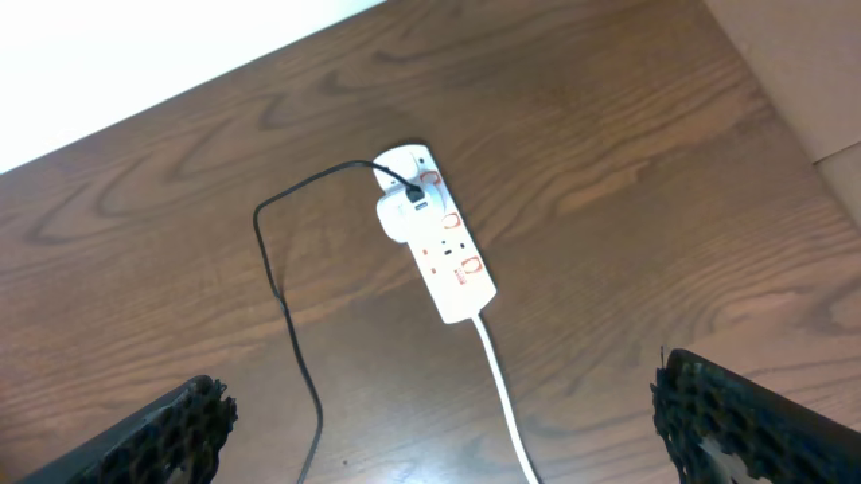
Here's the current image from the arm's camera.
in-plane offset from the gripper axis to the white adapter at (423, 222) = left 0.2 inches, down 3.9 inches
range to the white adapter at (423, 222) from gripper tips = 14.2 inches
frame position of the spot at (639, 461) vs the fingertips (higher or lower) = lower
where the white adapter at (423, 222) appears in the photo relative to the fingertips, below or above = above
